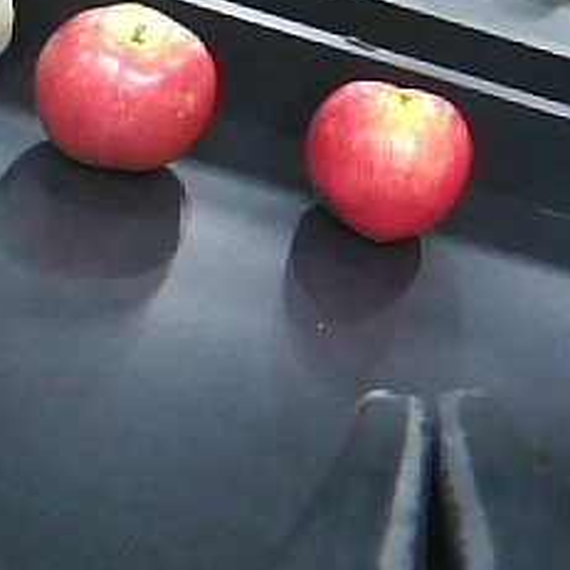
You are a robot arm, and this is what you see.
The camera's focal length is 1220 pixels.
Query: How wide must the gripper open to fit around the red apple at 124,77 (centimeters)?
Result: 9.9
